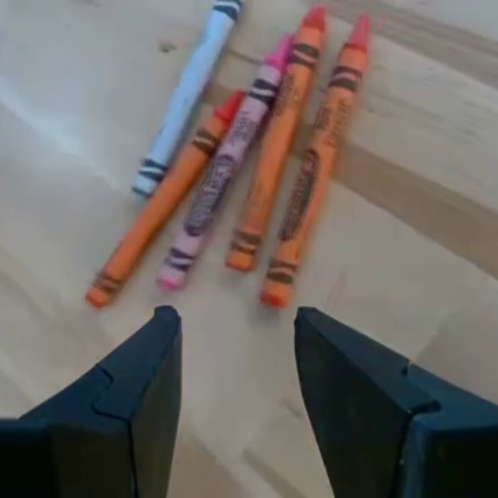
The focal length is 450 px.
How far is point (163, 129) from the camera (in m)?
0.16
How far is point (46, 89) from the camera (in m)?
0.19
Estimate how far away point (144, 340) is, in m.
0.08
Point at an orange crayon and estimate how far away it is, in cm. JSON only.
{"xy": [195, 157], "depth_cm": 15.2}
